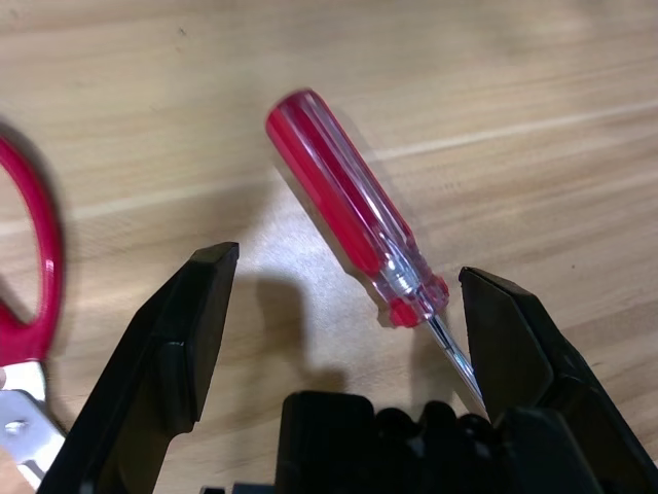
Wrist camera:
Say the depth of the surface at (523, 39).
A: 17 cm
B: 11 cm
A: 17 cm
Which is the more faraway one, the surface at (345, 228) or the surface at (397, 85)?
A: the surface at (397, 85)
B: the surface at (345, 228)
A: the surface at (397, 85)
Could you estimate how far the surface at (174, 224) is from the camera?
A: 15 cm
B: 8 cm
A: 15 cm
